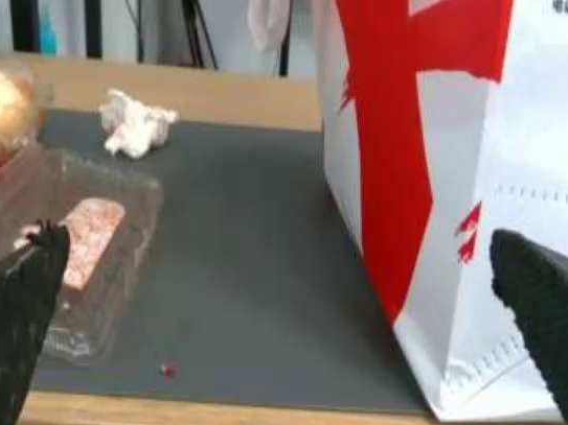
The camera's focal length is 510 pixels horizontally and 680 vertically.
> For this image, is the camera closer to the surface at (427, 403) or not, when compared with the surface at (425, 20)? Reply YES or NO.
NO
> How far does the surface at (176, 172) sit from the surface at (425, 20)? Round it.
About 30 cm, straight-line.
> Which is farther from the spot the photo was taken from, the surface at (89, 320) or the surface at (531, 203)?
Probably the surface at (89, 320).
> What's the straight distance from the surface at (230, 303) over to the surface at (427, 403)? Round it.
Close to 13 cm.
